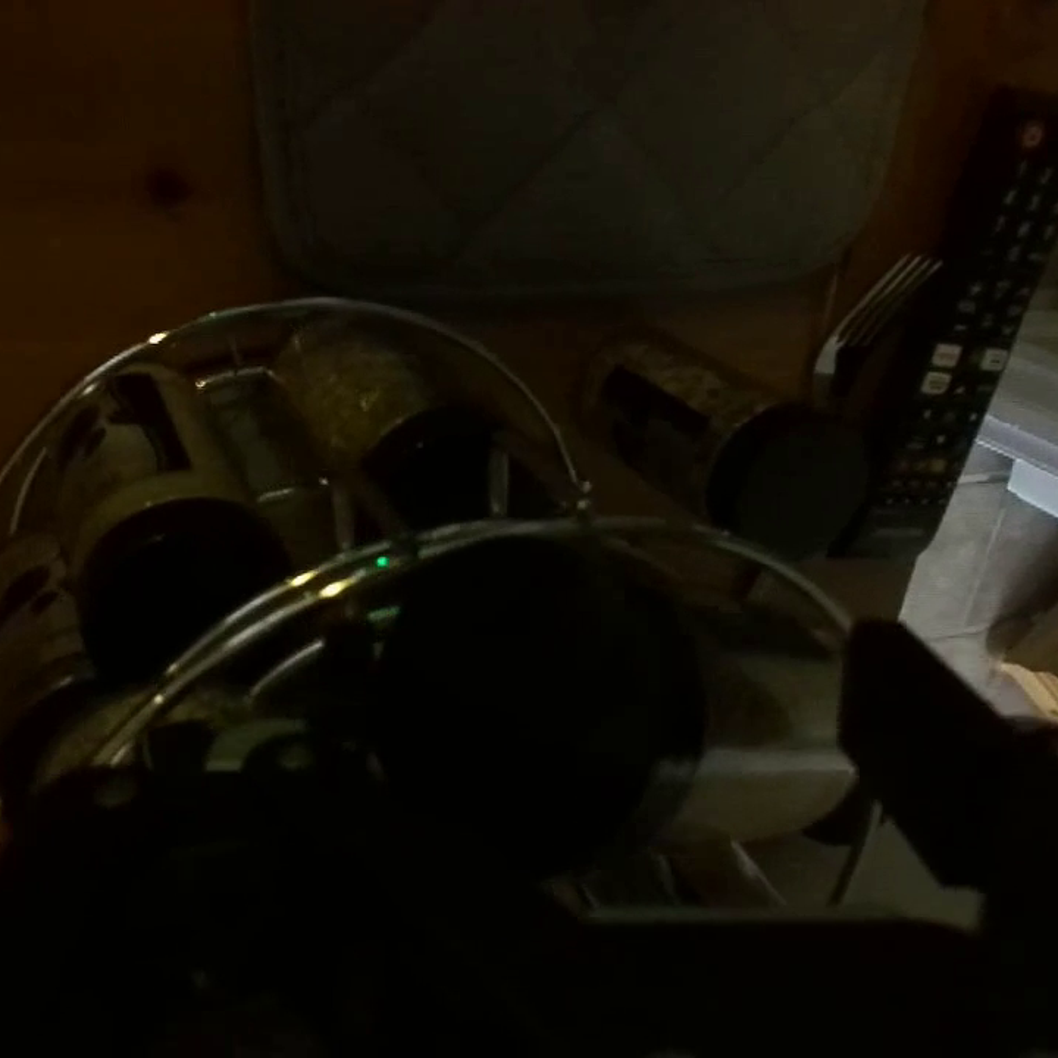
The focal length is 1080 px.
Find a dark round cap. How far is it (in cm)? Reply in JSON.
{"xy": [788, 479], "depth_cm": 28.8}
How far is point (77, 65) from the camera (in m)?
0.258
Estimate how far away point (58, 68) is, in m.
0.257
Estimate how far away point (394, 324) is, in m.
0.299
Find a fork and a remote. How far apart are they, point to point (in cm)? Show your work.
Fork: at (886, 296), depth ≈ 36.9 cm
Remote: at (1030, 156), depth ≈ 34.7 cm
Offset across the image ≈ 5.4 cm
Depth offset = 36.9 − 34.7 = 2.2 cm
Total distance = √(offset across the image² + depth offset²) = √(5.4² + 2.2²) = 5.8 cm
